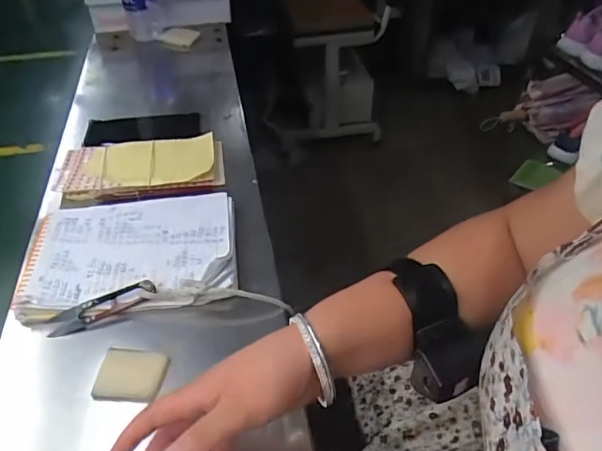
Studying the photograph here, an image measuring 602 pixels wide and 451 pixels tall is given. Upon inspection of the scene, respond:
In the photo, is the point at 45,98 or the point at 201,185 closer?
the point at 201,185

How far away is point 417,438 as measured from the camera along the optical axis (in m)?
0.488

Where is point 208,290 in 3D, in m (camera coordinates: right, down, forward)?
(-0.088, 0.062, 0.468)

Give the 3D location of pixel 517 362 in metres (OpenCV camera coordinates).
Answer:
(0.088, 0.056, 0.200)

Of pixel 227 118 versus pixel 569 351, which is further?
pixel 227 118

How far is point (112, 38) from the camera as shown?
92.5 cm

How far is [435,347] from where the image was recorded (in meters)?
0.340

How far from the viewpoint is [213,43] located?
3.072 ft

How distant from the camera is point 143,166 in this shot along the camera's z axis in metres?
0.670

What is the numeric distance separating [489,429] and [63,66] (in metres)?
1.009

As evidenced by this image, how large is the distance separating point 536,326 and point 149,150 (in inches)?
22.44

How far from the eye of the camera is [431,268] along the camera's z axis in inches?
14.18

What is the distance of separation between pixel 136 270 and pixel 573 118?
3.925 feet

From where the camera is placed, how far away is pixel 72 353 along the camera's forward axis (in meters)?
0.448

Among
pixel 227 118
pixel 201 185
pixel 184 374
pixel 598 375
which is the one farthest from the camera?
pixel 227 118

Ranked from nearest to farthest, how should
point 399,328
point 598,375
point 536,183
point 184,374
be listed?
point 598,375, point 399,328, point 184,374, point 536,183

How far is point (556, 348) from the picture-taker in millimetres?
196

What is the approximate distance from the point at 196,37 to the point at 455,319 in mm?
797

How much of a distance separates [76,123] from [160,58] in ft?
0.682

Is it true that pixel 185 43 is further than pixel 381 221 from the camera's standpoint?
No

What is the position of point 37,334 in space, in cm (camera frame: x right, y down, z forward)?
(-24.7, 10.2, 46.3)

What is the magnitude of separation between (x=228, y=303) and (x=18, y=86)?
785mm

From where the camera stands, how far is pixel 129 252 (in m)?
0.525
